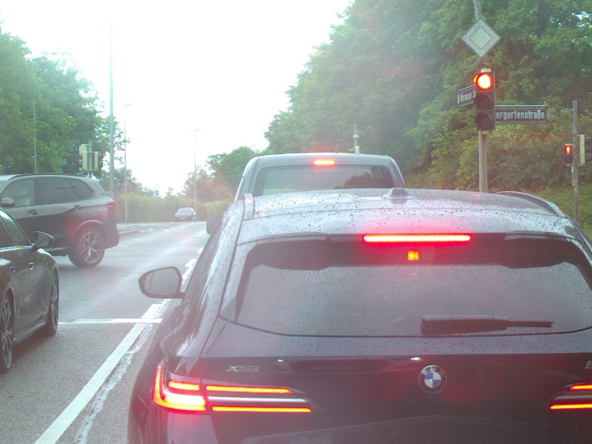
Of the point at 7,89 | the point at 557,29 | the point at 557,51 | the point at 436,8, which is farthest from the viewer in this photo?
the point at 7,89

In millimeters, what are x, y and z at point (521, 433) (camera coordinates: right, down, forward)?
(646, 603, 4144)

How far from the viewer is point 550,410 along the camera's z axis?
4.09m

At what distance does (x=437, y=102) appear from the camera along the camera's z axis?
63706 mm

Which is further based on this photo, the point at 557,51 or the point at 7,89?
the point at 7,89

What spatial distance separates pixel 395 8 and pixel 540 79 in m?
11.7

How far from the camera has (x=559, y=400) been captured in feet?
13.7

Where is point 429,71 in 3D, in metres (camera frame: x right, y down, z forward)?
(6.11, -6.83, 65.73)

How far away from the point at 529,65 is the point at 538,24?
5.72 ft

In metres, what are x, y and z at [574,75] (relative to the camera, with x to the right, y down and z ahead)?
(11.88, -6.21, 61.33)

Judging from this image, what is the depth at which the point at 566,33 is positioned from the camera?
58.3 meters

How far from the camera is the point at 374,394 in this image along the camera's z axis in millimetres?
4180

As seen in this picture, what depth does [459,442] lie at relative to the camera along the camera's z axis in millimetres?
4144

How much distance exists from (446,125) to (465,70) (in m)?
3.40

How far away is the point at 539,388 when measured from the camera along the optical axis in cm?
409

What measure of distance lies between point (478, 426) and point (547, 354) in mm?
286

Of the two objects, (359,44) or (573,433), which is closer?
(573,433)

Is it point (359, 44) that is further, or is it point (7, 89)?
point (7, 89)

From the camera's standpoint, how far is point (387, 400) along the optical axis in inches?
165

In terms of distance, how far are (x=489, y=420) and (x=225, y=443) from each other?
30.2 inches

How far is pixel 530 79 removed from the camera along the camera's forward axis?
188 feet

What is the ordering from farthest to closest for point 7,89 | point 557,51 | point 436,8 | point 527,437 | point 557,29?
1. point 7,89
2. point 436,8
3. point 557,29
4. point 557,51
5. point 527,437

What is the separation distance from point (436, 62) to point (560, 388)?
207ft
